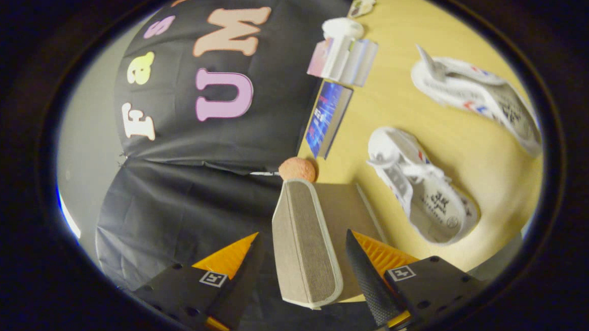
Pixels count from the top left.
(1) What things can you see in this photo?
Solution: I can see letter shapes on a black cloth, a pair of white shoes, a fabric box-like object, a small round orange-brown object, a flat blue item and the gripper's jaws on a yellow surface.
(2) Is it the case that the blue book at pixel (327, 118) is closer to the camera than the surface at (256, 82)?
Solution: Yes
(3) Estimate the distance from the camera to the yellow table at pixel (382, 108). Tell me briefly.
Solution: About 30.8 cm from the camera.
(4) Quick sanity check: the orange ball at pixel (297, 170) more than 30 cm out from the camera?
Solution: Yes
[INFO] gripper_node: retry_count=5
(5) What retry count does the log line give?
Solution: The log line gives a retry count of 5.
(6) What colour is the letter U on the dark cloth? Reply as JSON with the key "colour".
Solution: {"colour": "purple"}
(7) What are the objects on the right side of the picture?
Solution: They are a pair of shoes with laces.
